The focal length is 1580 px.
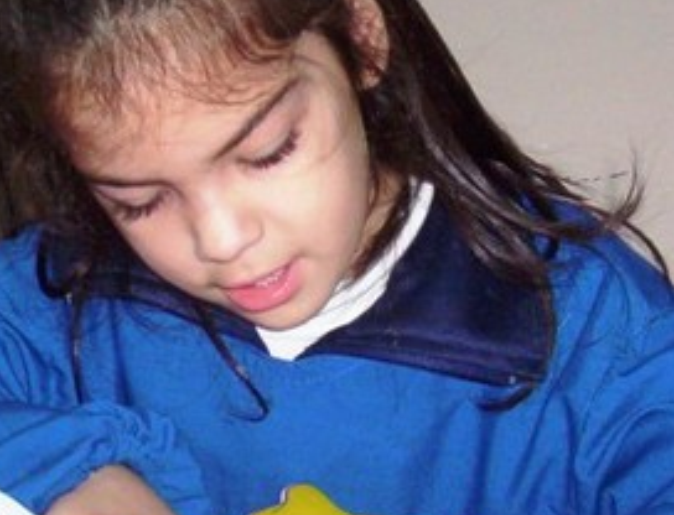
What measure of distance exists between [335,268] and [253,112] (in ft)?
0.44

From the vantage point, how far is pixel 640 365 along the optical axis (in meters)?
0.90

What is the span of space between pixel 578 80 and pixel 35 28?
70 cm

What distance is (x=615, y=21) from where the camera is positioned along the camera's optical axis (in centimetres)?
137

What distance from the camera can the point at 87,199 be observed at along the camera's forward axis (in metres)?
0.99

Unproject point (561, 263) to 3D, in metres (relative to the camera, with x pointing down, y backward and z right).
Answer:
(0.00, -0.95, 0.14)

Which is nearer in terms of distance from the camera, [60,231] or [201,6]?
[201,6]

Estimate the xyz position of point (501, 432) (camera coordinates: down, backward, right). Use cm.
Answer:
(11, -96, 10)

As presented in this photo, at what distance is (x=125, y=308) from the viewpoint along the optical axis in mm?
1017

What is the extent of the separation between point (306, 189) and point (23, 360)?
281mm

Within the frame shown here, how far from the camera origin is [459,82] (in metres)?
0.97

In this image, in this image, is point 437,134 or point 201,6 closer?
point 201,6

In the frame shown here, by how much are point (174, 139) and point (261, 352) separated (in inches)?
8.9

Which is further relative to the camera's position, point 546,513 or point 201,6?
point 546,513

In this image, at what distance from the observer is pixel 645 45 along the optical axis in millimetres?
1372

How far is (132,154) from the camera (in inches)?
31.4

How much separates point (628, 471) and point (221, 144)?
12.2 inches

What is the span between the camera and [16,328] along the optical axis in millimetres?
1012

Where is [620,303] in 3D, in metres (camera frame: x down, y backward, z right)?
(0.03, -0.93, 0.17)

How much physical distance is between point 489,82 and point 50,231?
1.79 ft

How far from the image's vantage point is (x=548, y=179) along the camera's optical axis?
3.31 feet
